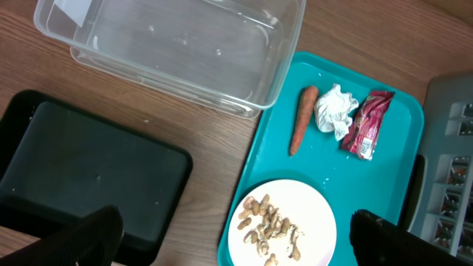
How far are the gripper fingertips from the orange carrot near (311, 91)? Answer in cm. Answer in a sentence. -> Right now, the orange carrot is 35.5 cm from the gripper tips.
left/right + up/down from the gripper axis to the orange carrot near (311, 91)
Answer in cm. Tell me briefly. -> Move 12.7 cm right and 4.4 cm down.
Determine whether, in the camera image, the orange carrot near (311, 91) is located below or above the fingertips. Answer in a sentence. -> The orange carrot near (311, 91) appears above the fingertips in the camera image.
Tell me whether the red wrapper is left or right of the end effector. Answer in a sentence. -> To reach the red wrapper, the hand has to go right.
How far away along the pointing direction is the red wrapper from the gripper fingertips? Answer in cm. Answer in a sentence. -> Projected onto the approach axis, the distance from the fingertips to the red wrapper comes to 30.5 cm.
